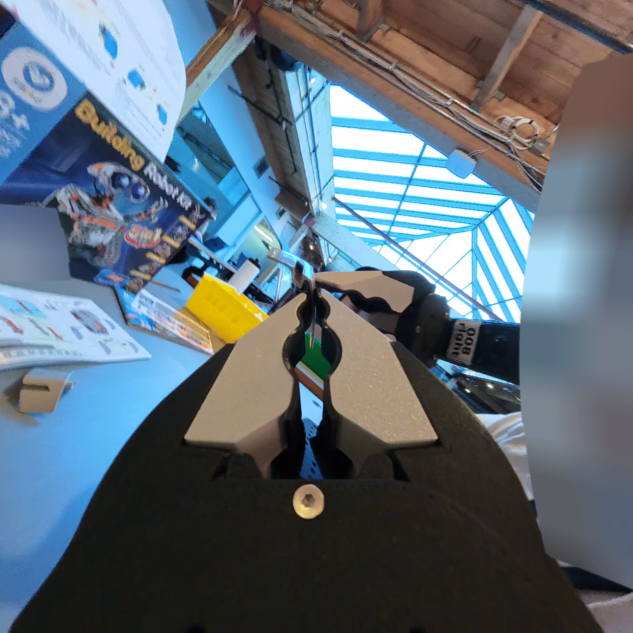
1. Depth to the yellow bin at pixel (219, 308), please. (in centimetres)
That's 68.1 centimetres.
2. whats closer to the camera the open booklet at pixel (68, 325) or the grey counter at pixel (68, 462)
I'd say the grey counter.
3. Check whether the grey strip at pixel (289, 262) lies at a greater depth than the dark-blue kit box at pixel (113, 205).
Nope.
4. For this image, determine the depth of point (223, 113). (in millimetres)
Point (223, 113) sits about 4674 millimetres away.
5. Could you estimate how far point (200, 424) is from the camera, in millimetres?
Approximately 68 millimetres.
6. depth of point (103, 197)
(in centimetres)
The depth is 36.3 centimetres.
